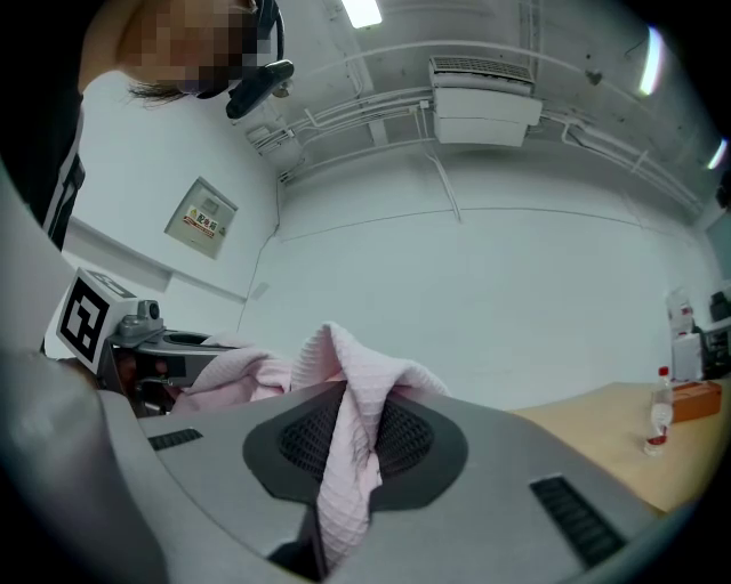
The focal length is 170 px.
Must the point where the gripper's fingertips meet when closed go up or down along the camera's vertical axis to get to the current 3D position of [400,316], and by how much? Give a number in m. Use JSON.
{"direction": "down", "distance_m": 0.094}

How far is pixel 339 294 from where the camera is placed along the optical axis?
1243mm

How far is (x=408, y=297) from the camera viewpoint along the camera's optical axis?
1092mm

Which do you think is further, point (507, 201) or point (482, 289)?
point (507, 201)

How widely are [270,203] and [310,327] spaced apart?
143.0cm

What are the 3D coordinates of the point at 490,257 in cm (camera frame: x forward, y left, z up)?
(99.9, -85.2, 24.5)

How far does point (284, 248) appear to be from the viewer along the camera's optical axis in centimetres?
158.1

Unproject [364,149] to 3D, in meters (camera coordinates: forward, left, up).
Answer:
(1.472, -0.007, 1.481)

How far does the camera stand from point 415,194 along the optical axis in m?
1.323

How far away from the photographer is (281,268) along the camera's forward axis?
151.0cm

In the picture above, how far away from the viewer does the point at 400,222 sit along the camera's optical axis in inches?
50.36

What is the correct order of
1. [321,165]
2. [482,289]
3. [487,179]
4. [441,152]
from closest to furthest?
[482,289], [487,179], [441,152], [321,165]

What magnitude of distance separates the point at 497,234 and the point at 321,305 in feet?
4.587

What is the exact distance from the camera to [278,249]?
5.246 ft

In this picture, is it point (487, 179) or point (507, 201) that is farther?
point (487, 179)

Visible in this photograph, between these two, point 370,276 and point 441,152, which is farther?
point 441,152

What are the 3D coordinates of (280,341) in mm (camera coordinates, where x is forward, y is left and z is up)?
(1277, 673, -388)

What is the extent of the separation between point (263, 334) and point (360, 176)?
1.804 m

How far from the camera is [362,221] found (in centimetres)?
138.9

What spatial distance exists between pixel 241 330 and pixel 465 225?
2.102 m

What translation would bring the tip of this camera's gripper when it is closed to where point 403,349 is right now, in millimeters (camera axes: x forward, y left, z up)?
(895, -246, -289)

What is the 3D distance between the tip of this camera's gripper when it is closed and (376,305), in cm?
103.7

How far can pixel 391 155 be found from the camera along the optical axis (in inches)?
60.60

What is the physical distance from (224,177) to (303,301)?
133.2 centimetres

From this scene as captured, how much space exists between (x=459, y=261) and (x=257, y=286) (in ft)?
5.390

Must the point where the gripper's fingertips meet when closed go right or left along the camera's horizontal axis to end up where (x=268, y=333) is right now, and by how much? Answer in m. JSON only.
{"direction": "left", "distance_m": 0.802}

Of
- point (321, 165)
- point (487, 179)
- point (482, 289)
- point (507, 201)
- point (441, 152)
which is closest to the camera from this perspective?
point (482, 289)
